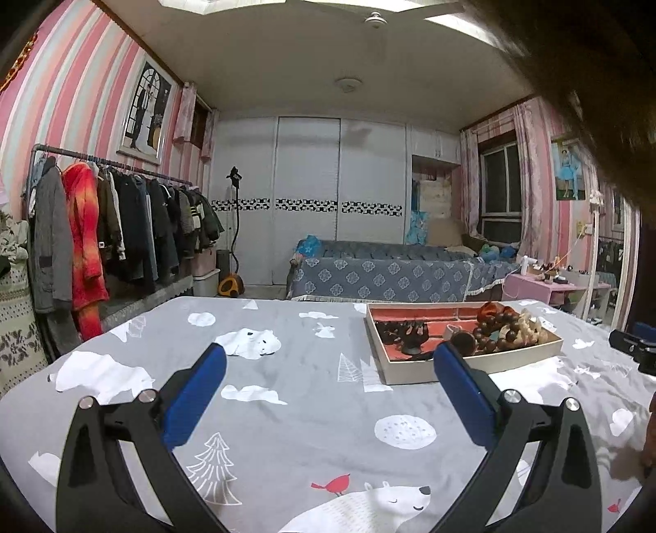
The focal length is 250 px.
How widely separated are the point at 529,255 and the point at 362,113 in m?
2.986

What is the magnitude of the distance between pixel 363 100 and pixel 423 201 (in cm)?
179.6

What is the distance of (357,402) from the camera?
25.7cm

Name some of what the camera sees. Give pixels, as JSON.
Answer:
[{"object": "clothes rack", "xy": [103, 230]}]

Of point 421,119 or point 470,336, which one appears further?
point 421,119

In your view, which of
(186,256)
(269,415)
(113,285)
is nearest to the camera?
(269,415)

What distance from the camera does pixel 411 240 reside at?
364.9 centimetres

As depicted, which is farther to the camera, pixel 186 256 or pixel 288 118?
pixel 288 118

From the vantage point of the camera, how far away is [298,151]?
132.77 inches

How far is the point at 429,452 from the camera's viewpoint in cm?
17.0

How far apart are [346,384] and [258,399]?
110 mm

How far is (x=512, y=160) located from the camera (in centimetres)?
243.3

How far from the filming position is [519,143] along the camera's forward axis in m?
1.950

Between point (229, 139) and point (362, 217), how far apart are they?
2.352 meters

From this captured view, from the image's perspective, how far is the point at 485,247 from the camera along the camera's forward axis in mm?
2817

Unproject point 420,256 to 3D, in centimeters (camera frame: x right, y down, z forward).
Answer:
(112.3, -15.7, 295.6)

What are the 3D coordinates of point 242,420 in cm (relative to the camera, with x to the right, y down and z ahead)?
(-8.7, 15.4, 21.3)

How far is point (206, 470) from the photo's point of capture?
139mm
